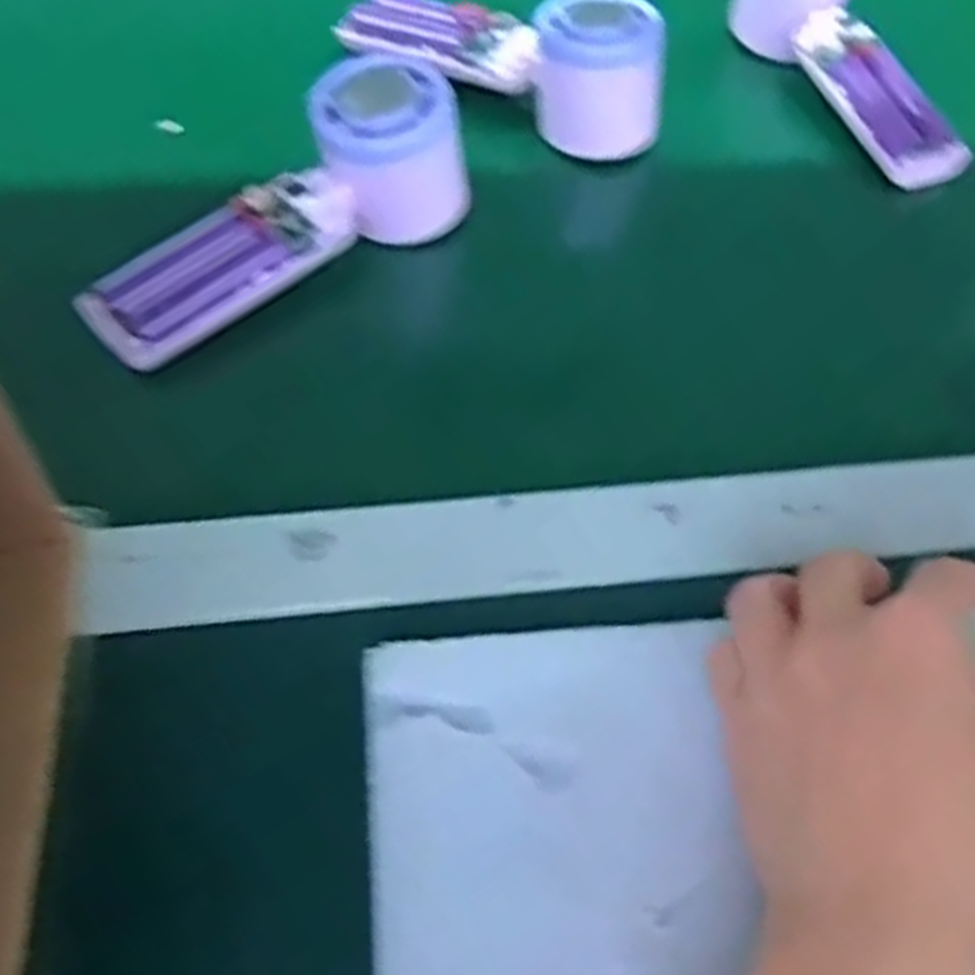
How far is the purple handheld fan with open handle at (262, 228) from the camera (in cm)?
43.5
